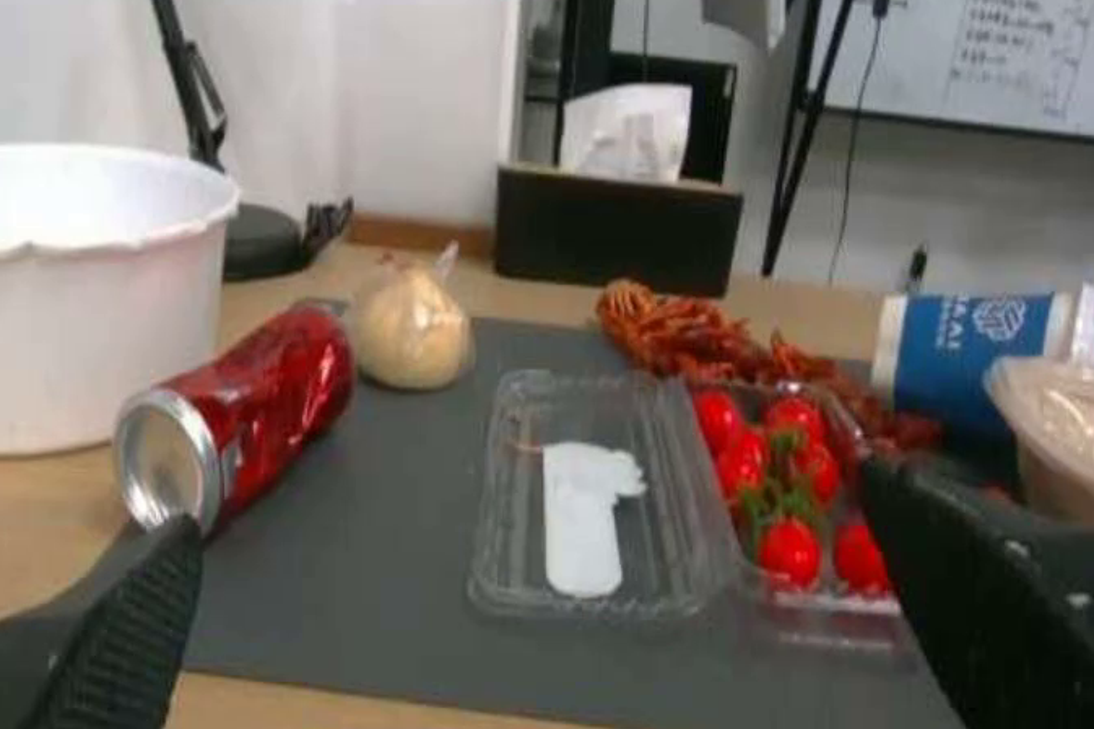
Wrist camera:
The physical length of the crushed red can @ (x=207, y=440) comes to roughly 14 cm.
